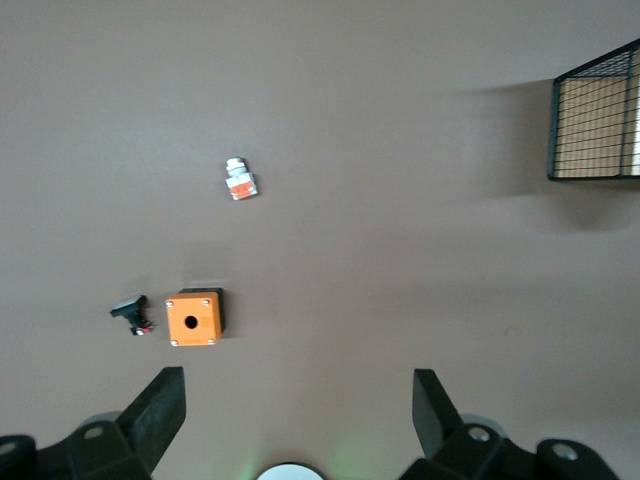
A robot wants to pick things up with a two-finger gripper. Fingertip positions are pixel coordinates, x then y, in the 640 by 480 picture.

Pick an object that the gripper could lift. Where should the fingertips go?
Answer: [[225, 184], [258, 172]]

